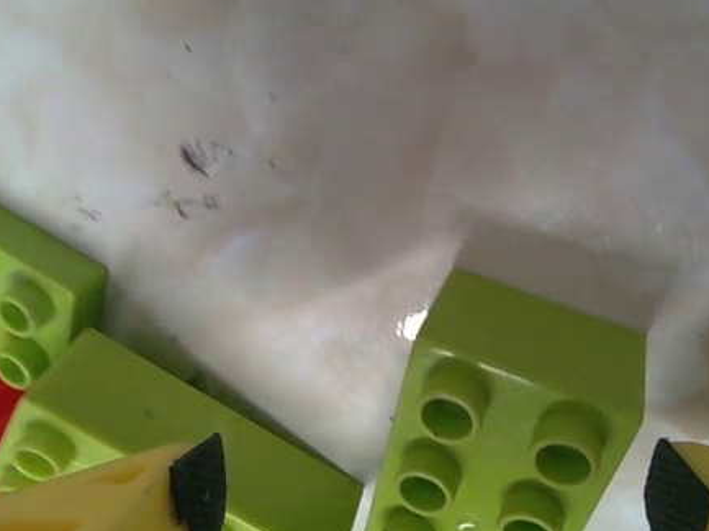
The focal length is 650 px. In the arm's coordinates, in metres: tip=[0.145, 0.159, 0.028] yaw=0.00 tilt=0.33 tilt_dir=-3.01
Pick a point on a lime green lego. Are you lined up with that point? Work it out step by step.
Lime green lego: pixel (518, 418)
Going straight down, the gripper lands at: (433, 473)
Gap right in the picture ~ 0.011 m
Gap up in the picture ~ 0.011 m
Picture right, in the arm's axes = (cos(yaw), sin(yaw)) = (cos(0.00), sin(0.00)) = (1.000, 0.000)
Picture up, in the arm's axes = (-sin(yaw), cos(yaw)) = (0.000, 1.000)
Move = gap right * picture right + gap up * picture up = 0.011 * (1.000, 0.000) + 0.011 * (0.000, 1.000) = (0.011, 0.011) m
Target = tip + move = (0.145, 0.159) + (0.011, 0.011) = (0.156, 0.170) m
Length of the move = sqrt(0.011**2 + 0.011**2) = 0.016 m
Lined up (within 0.02 m)? 0.016 < 0.02, so yes
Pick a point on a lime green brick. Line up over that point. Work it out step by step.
Lime green brick: pixel (103, 407)
Going straight down, the gripper lands at: (433, 473)
Gap right in the picture ~ -0.061 m
Gap up in the picture ~ -0.006 m, ignoring height (the point only appears above the landing spot because of the viewpoint)
Picture right, in the arm's axes = (cos(yaw), sin(yaw)) = (cos(0.00), sin(0.00)) = (1.000, 0.000)
Picture up, in the arm's axes = (-sin(yaw), cos(yaw)) = (0.000, 1.000)
Move = gap right * picture right + gap up * picture up = -0.061 * (1.000, 0.000) + (-0.006) * (0.000, 1.000) = (-0.061, -0.006) m
Target = tip + move = (0.145, 0.159) + (-0.061, -0.006) = (0.084, 0.153) m
Length of the move = sqrt((-0.061)**2 + (-0.006)**2) = 0.061 m
Lined up before the move (within 0.02 m)? 0.061 >= 0.02, so no
